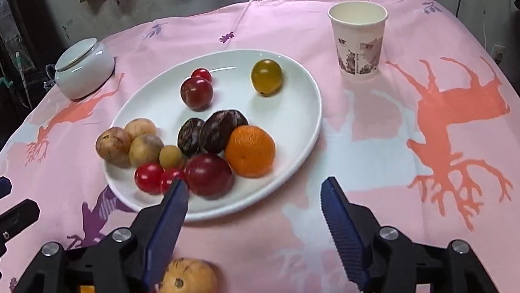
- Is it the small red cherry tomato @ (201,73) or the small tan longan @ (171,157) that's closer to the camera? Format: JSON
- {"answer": "small tan longan"}
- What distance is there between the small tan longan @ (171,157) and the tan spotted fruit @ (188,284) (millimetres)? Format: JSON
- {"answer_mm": 126}
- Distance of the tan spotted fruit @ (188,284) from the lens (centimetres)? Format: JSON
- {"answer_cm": 15.5}
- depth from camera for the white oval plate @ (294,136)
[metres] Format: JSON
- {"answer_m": 0.260}
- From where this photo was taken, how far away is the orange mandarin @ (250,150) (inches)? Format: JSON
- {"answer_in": 8.6}
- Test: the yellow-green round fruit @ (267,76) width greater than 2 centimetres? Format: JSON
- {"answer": true}
